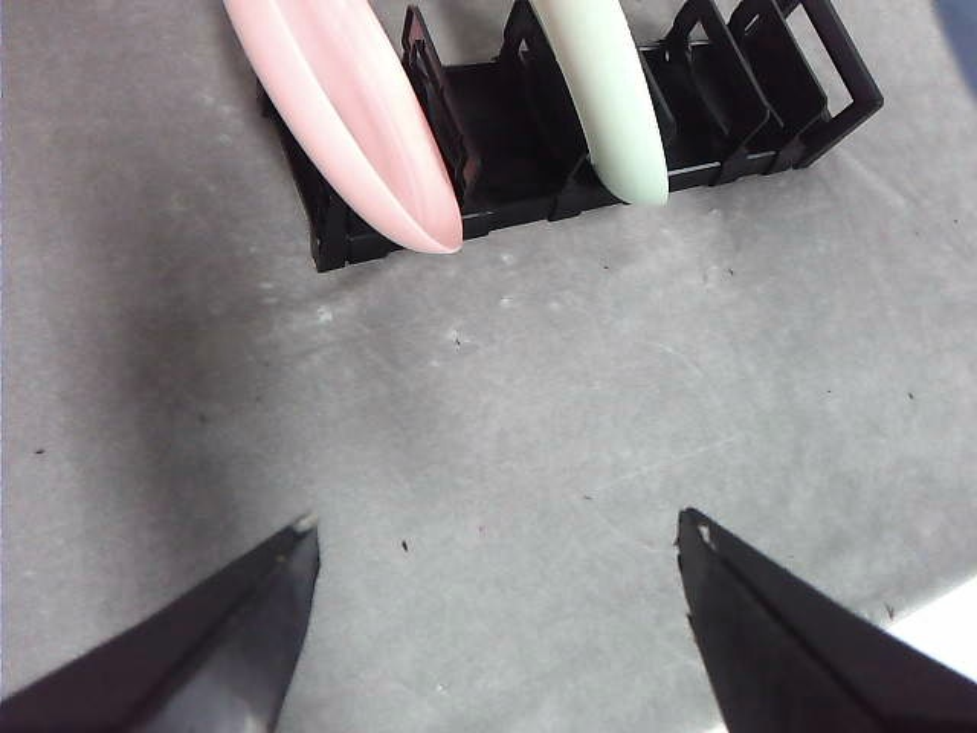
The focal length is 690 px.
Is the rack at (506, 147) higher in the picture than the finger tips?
yes

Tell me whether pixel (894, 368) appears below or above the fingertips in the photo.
above

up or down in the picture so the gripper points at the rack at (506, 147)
up

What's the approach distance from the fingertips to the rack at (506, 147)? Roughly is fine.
about 38 cm

